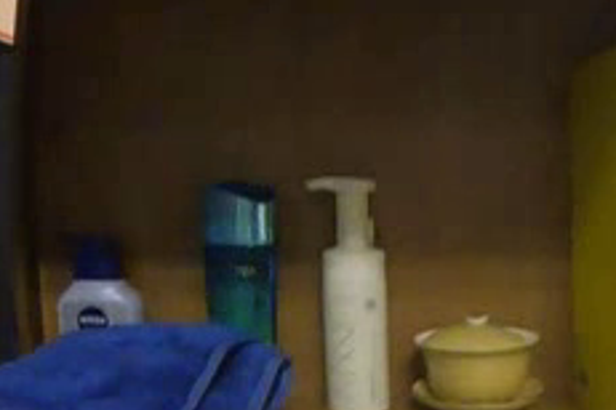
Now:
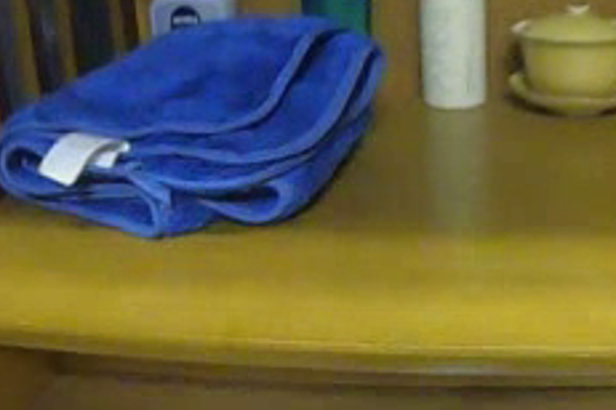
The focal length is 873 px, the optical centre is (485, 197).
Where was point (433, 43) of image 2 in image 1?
[338, 355]
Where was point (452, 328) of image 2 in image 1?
out of view
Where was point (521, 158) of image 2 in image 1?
out of view
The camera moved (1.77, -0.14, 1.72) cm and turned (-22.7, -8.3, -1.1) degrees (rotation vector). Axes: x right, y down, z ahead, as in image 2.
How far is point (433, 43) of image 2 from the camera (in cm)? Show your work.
In image 1: (338, 355)
Lens distortion: too large to triangulate
Depth by eye ≈ 58.0 cm
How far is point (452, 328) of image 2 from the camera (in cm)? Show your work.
In image 1: out of view, so can't triangulate
Depth by eye ≈ 32.7 cm
